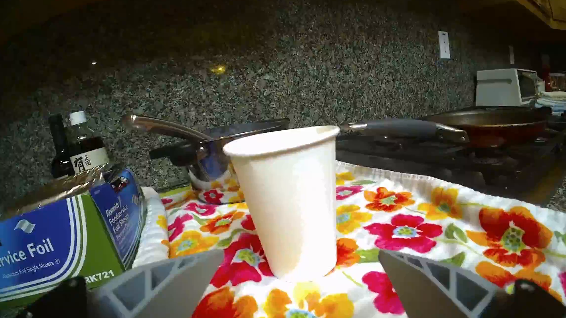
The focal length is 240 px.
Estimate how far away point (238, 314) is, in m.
0.156
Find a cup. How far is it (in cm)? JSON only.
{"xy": [289, 202], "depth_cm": 15.1}
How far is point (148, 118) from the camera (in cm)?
24.5
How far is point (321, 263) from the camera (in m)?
0.181
